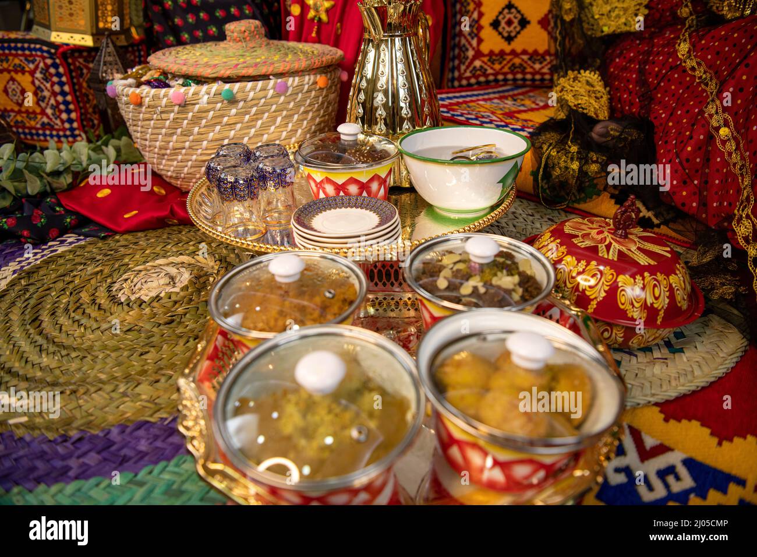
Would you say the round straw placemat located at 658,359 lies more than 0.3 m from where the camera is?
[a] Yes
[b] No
a
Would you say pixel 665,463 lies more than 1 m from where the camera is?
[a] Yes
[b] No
b
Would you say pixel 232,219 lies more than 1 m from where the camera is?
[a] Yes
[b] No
b
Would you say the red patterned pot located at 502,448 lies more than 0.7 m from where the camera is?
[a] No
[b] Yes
a
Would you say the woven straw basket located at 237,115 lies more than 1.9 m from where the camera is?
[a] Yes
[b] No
b
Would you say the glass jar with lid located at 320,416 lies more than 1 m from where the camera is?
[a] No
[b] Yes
a
